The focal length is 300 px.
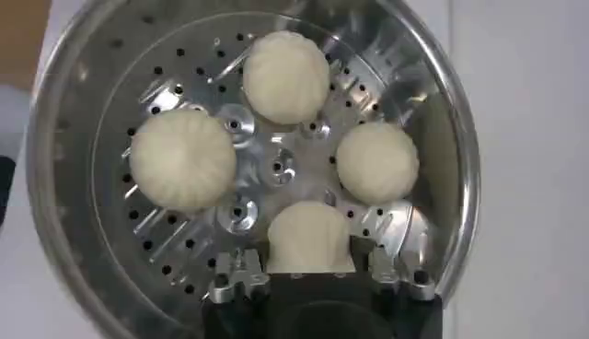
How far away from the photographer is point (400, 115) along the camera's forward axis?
0.28 m

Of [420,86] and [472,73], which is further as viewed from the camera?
[472,73]

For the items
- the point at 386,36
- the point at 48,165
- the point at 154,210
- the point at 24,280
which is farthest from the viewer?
the point at 24,280

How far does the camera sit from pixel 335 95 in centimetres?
28.5

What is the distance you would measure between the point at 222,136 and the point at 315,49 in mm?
101

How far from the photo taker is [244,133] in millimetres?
255

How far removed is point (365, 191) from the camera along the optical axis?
257 millimetres

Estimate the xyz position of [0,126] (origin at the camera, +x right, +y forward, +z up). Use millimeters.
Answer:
(-735, 737, 117)

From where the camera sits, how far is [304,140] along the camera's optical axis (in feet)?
0.88

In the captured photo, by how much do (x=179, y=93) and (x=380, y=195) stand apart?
0.19 m

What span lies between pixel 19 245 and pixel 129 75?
0.25m

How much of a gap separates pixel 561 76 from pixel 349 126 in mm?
448

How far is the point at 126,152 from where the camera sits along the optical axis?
22.5 centimetres

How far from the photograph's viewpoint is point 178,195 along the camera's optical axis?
0.643 ft

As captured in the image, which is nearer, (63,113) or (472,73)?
(63,113)

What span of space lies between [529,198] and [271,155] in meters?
0.47

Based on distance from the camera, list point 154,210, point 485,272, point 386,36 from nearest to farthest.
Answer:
point 154,210
point 386,36
point 485,272

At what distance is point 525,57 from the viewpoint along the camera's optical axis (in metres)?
0.46

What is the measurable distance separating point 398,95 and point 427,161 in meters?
0.07

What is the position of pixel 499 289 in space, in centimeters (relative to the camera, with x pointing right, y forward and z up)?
(31.9, 46.7, -18.2)

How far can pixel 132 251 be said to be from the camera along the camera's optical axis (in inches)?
8.41

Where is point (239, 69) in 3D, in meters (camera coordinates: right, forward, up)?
(-0.050, 0.262, 0.091)

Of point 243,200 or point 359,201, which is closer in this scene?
point 243,200
